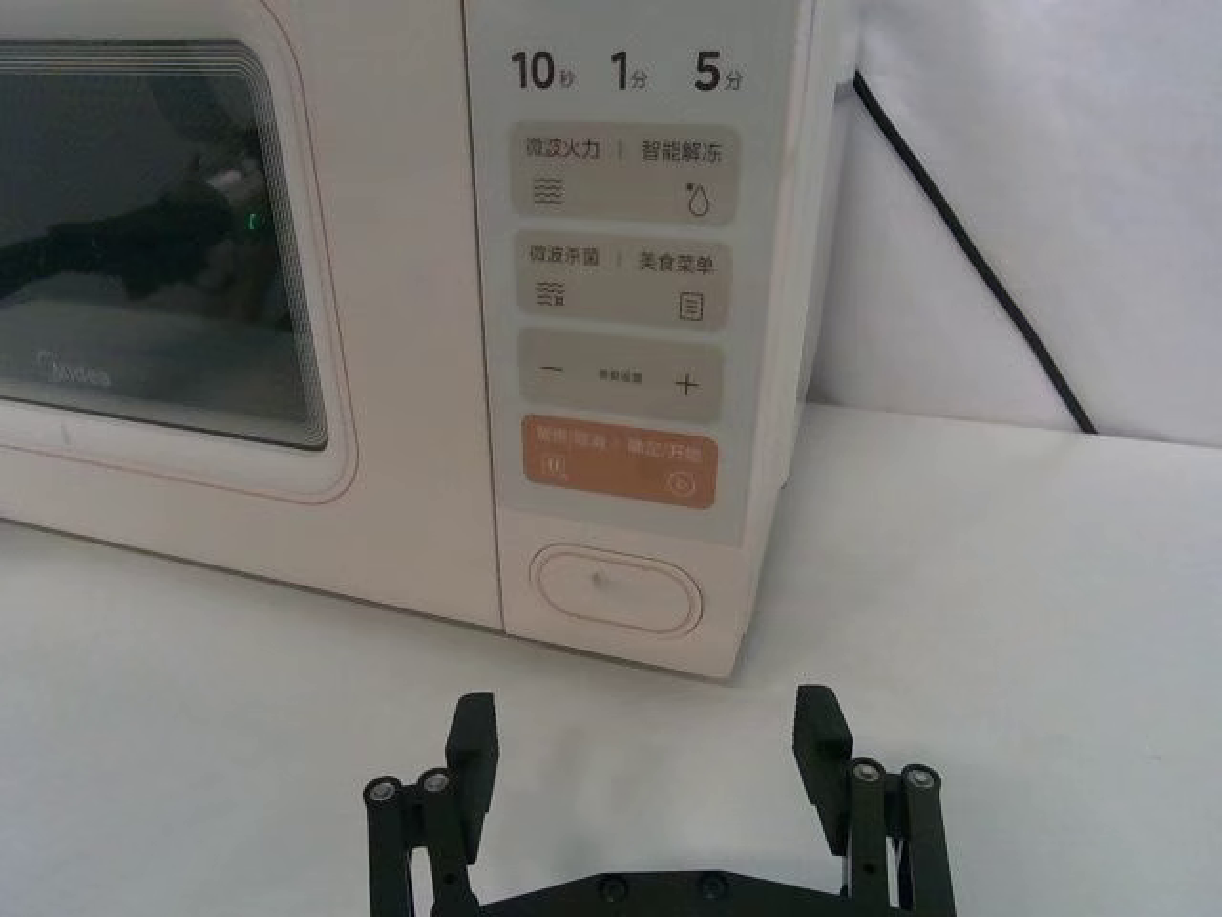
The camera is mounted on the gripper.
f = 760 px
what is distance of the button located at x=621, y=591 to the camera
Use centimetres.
Approximately 24.0 cm.
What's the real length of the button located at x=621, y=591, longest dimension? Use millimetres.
Approximately 56 mm.
